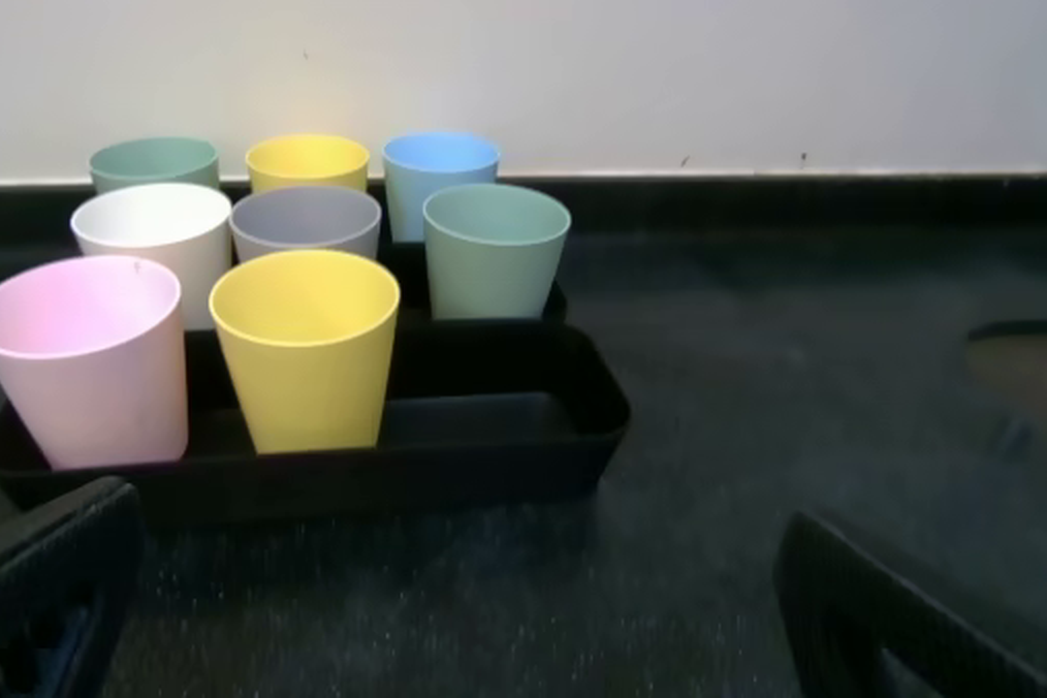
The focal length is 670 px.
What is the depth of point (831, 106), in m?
0.505
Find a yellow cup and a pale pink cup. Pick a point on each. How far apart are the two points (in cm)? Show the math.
Yellow cup: pixel (304, 304), depth ~ 29.7 cm
Pale pink cup: pixel (75, 325), depth ~ 27.9 cm
Offset in the image plane ~ 9.4 cm
Depth offset = 29.7 - 27.9 = 1.8 cm
Straight-line distance = sqrt(offset in the image plane**2 + depth offset**2) = sqrt(9.4**2 + 1.8**2) = 9.6 cm
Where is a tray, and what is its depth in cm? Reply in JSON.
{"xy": [506, 405], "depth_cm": 34.6}
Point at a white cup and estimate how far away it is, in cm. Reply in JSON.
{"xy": [153, 221], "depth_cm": 35.4}
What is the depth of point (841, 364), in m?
0.395
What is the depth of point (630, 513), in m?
0.292
